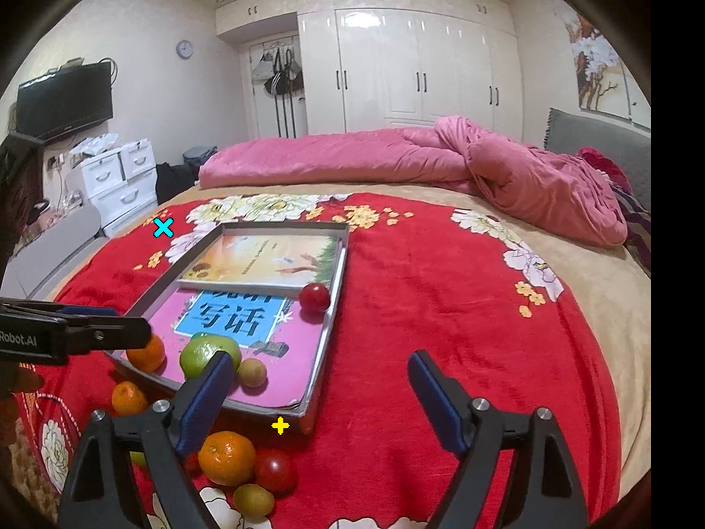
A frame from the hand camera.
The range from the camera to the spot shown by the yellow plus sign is six inches.
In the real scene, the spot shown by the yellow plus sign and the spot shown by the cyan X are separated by twenty-one inches, point to point.
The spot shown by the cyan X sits nineteen inches from the camera.
